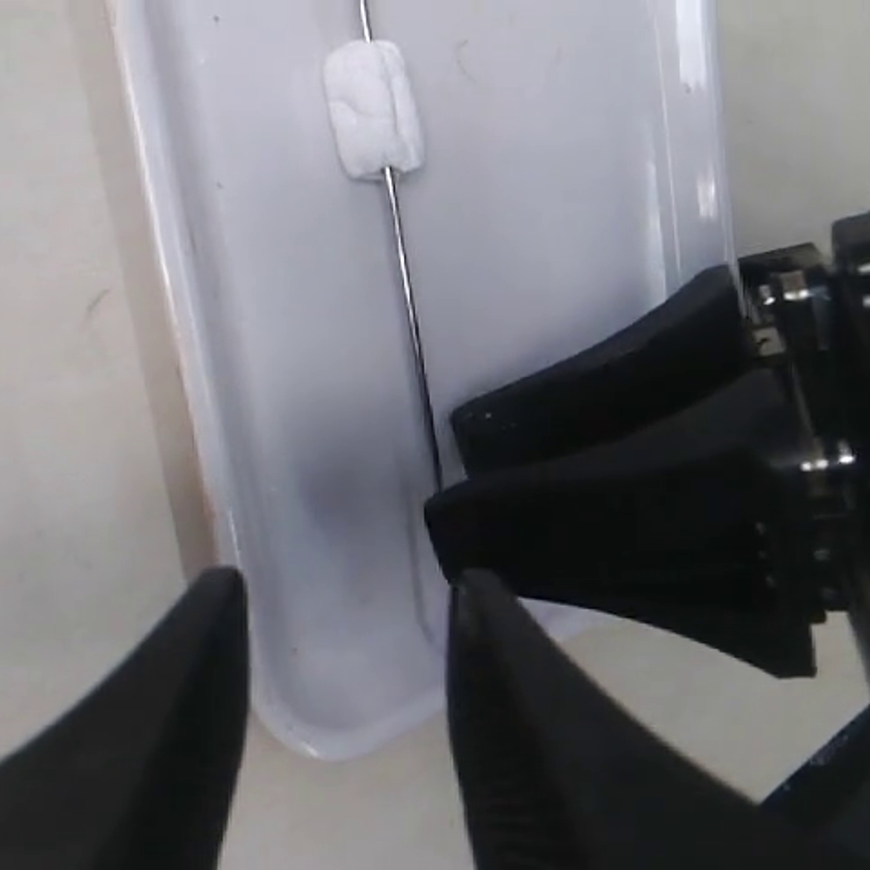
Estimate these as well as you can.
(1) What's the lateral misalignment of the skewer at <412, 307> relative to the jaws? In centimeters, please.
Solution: Around 1.6 centimeters right.
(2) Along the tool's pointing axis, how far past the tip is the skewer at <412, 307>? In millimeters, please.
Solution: 116 millimeters or so.
